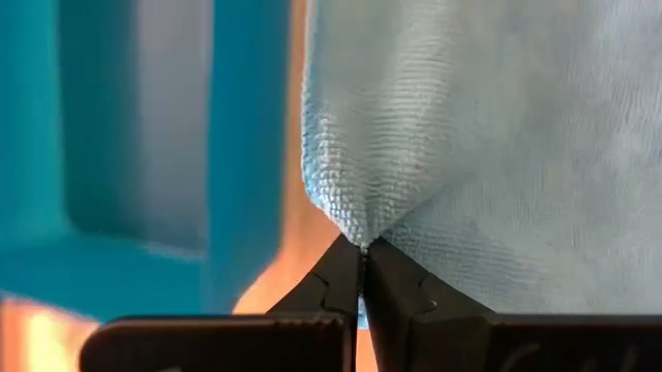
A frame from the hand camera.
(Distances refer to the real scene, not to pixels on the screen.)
How far is the point at x=348, y=283 away from the point at x=33, y=299? Round it.

I'd say 18 centimetres.

what depth is the point at x=347, y=276 at
Round it.

I'd say 7 centimetres.

Identify the one closer to the camera: the point at x=138, y=194 or the point at x=33, y=299.

Going with the point at x=33, y=299.

If you measured straight from the point at x=138, y=194 to the point at x=72, y=61 with a ruler, what would you get? Round it.

Estimated: 10 centimetres.

Which of the point at x=282, y=116 and the point at x=46, y=318 is at the front, depth-wise?

The closer one is the point at x=282, y=116.

For the log: distance between the point at x=347, y=276 and the point at x=46, y=318? Round it.

Approximately 30 centimetres.

